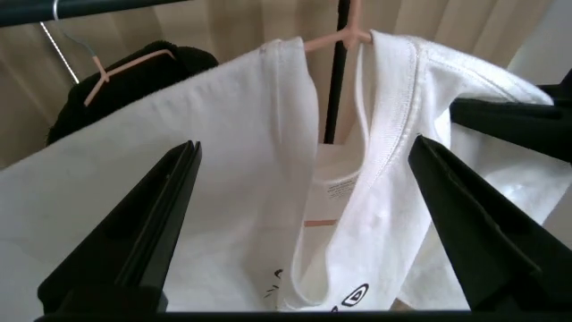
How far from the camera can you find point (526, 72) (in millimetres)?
1208
